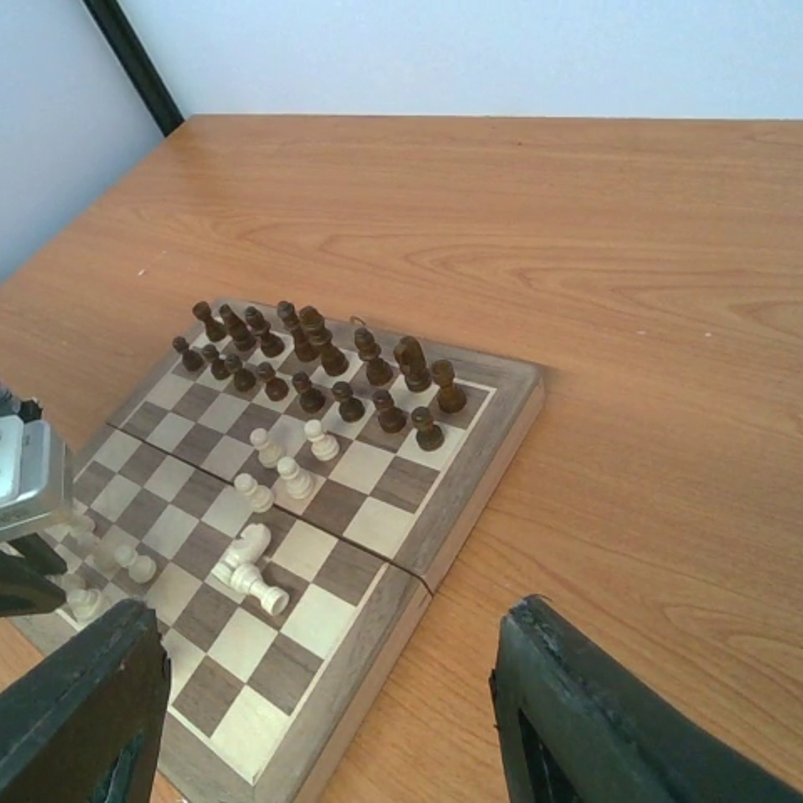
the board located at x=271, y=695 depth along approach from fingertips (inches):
6.0
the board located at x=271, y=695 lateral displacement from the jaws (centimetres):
2.8 to the left
